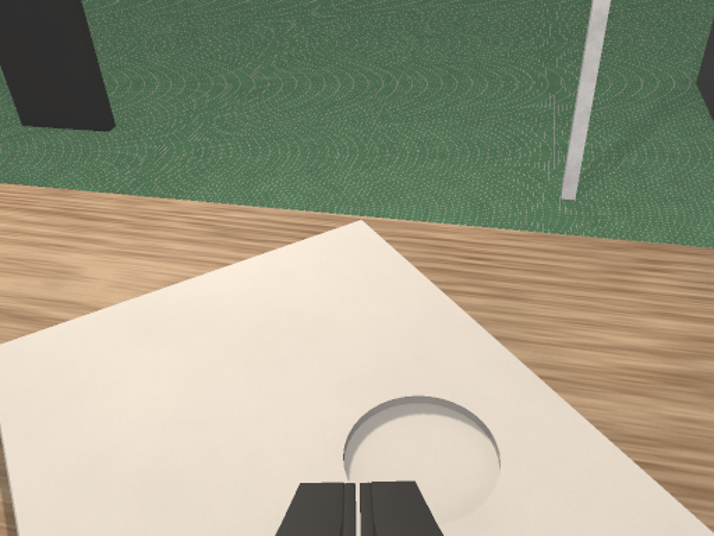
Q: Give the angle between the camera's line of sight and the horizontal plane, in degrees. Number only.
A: 36
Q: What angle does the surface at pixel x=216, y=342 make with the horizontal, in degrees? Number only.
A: 0
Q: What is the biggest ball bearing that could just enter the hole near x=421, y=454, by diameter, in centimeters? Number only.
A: 4
